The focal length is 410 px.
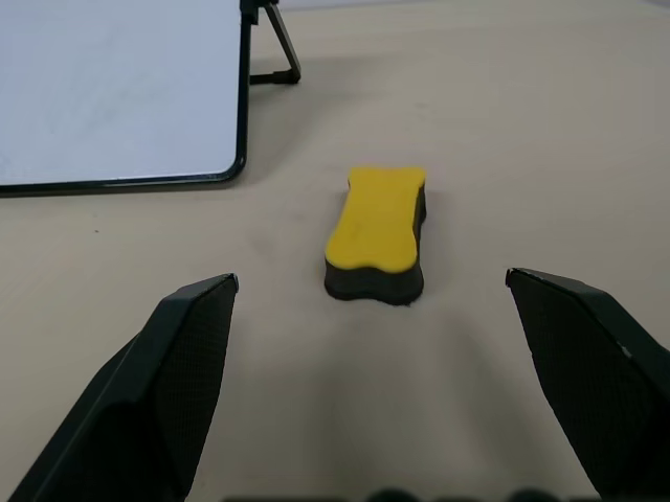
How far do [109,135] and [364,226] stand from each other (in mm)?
149

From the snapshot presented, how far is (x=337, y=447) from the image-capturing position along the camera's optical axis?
116 mm

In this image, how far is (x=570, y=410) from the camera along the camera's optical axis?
77 mm

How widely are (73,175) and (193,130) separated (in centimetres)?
6.7

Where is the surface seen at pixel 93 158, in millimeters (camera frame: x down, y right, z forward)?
(-48, -123, 213)

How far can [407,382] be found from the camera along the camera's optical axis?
13.0 centimetres

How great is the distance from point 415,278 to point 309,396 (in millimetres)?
56

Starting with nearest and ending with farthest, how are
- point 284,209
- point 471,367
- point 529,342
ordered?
point 529,342
point 471,367
point 284,209

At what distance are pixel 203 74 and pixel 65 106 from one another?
0.077 meters

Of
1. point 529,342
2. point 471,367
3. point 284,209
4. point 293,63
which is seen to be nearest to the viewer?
point 529,342

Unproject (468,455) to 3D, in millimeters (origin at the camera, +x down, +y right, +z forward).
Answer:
(55, 37, 110)

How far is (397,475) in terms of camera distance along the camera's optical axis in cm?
11.0

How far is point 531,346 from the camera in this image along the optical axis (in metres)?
0.094

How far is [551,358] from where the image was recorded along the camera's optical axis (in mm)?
84

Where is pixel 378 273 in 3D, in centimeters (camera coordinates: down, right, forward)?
(0.8, 1.7, 14.8)

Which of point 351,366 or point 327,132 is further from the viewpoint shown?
point 327,132

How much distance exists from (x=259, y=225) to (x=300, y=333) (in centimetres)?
6.7

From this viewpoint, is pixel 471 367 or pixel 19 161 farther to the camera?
pixel 19 161

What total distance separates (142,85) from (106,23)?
4.8 centimetres

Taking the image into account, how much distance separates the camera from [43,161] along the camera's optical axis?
214 millimetres

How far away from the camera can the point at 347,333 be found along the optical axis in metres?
0.146

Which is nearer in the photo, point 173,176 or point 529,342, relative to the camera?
point 529,342

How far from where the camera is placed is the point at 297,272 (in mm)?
171
